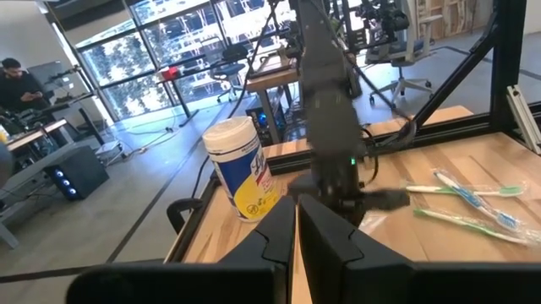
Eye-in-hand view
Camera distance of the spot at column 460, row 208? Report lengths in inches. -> Somewhere near 18.4 in.
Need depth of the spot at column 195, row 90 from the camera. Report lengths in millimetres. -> Looks like 4964 mm.
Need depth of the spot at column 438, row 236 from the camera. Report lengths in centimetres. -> Maybe 43.4 cm.
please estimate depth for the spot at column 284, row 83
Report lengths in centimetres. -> About 190.2 cm from the camera.
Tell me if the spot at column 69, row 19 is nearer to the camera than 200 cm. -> No.
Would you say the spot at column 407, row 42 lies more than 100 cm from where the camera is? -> Yes.
